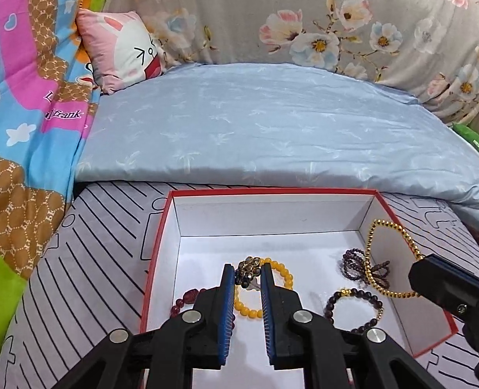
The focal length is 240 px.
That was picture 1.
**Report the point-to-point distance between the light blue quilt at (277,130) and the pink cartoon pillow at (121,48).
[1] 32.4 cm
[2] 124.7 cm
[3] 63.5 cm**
3

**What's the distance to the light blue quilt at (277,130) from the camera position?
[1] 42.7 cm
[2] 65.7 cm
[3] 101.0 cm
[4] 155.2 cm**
1

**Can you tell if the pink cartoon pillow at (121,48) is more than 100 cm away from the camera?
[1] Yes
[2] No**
2

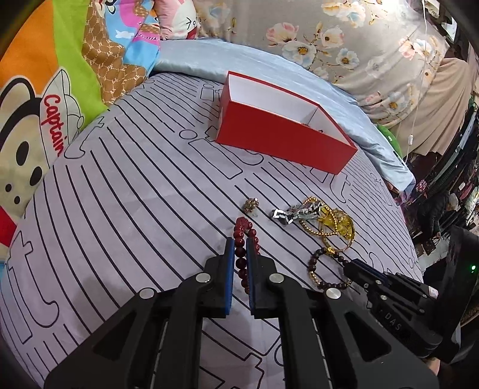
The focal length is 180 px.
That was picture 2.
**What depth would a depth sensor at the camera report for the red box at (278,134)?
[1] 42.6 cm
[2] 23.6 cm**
2

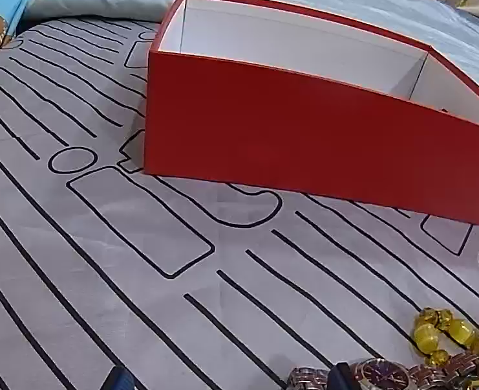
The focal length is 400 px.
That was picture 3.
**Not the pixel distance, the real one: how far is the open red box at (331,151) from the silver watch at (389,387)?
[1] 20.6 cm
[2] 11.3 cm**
2

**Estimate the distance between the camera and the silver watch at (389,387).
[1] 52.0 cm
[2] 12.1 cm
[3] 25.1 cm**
2

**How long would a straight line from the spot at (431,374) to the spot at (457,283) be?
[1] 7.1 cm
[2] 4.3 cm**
1

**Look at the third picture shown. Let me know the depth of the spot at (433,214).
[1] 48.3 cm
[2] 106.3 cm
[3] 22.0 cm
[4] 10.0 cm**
3

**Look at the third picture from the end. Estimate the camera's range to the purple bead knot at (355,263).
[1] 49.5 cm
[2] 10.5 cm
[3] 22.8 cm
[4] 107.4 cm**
3

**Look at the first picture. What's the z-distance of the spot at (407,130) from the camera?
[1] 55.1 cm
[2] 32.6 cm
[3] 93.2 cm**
1

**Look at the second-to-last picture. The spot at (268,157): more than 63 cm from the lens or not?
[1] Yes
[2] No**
2

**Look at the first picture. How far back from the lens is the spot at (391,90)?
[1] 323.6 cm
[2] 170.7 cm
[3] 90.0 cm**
3

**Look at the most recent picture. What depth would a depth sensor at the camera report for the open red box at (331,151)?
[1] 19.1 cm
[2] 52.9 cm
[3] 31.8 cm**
1

